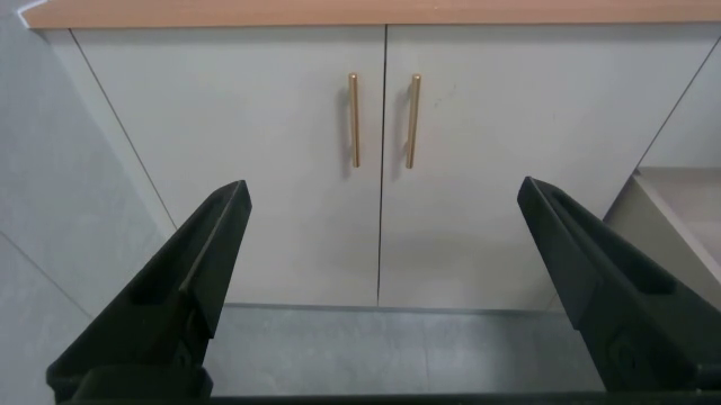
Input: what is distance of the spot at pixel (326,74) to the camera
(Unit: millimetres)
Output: 475
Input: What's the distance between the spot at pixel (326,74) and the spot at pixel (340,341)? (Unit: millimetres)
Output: 686
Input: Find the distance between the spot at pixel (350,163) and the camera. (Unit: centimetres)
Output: 57.8
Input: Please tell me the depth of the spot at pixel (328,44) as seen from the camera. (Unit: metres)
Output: 0.446
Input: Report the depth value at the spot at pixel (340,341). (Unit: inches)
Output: 36.7
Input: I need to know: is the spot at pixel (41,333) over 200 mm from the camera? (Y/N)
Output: Y.
